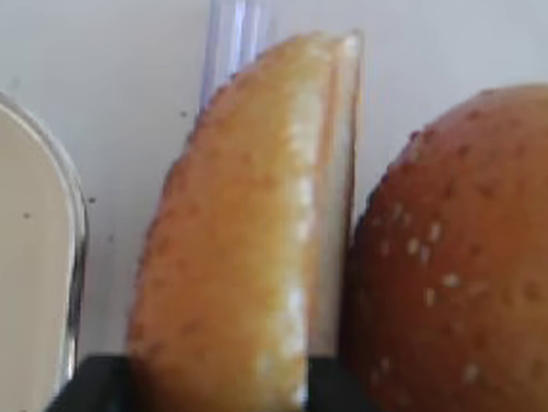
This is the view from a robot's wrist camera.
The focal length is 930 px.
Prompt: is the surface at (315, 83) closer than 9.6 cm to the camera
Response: No.

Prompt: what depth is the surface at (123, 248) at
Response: Approx. 20.0 cm.

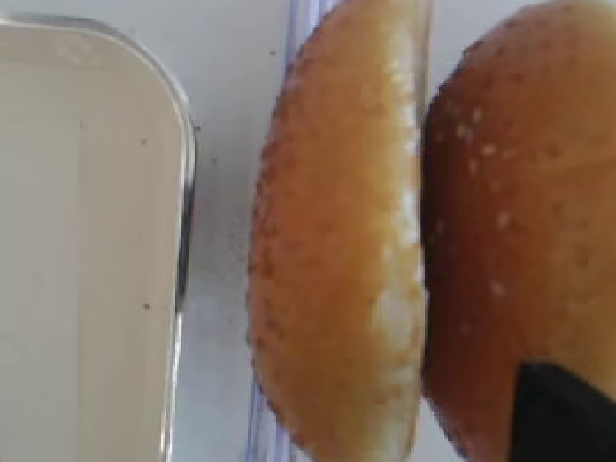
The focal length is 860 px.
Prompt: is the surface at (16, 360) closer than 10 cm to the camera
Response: No.

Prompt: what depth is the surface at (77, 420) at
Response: Approx. 23.1 cm.

